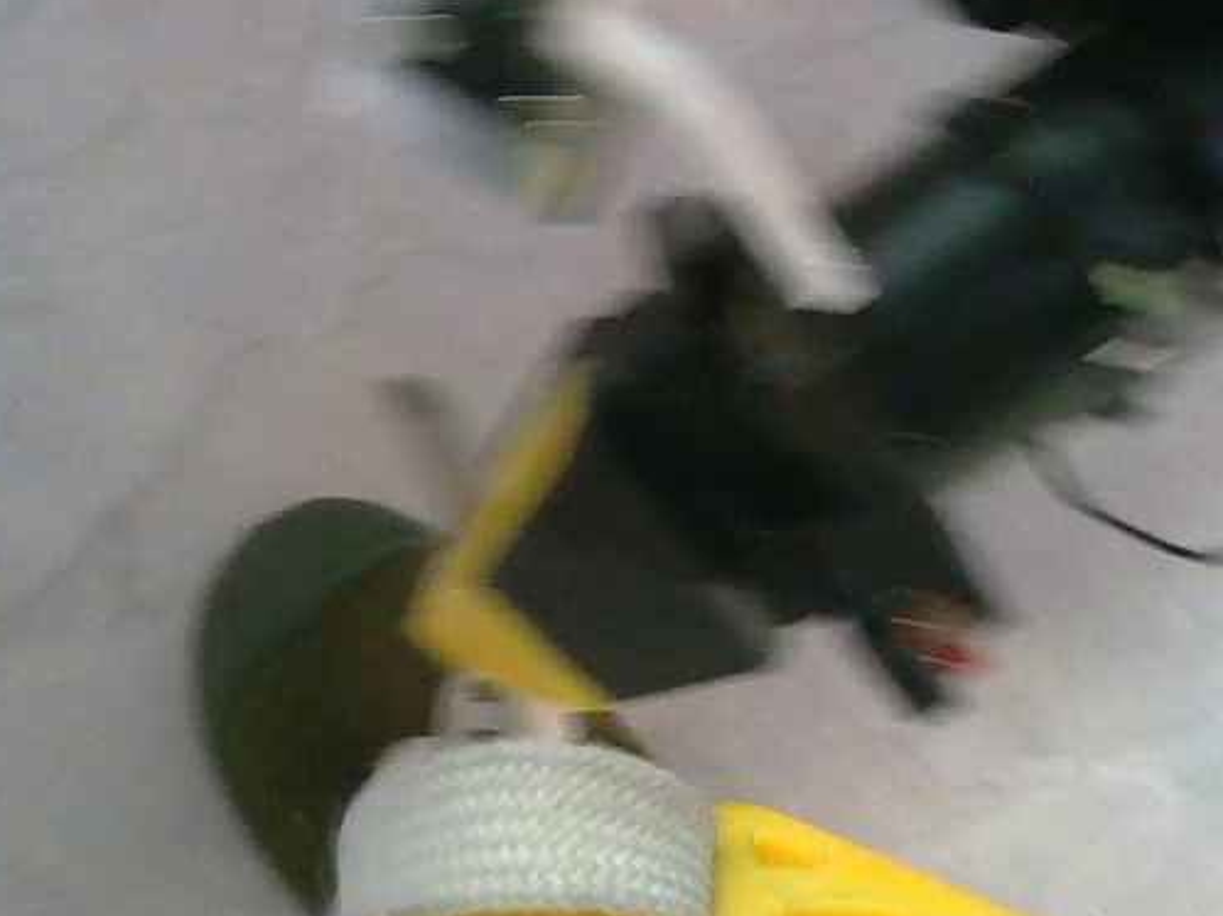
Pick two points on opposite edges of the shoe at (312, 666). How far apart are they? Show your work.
Physical size ≈ 9.6 cm
Edges: (233, 804), (402, 514)
Size in the image = √((402 - 233)² + (804 - 514)²) = 336 px
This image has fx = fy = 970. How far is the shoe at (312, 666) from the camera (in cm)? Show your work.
Depth = focal length · physical size / size in the image = 970 · 9.6 / 336 = 27.7 cm
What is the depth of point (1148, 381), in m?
0.15
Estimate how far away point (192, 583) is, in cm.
31.5
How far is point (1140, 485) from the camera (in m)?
0.46
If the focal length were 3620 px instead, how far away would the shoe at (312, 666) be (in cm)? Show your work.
Depth = focal length · physical size / size in the image = 3620 · 9.6 / 336 = 103.4 cm
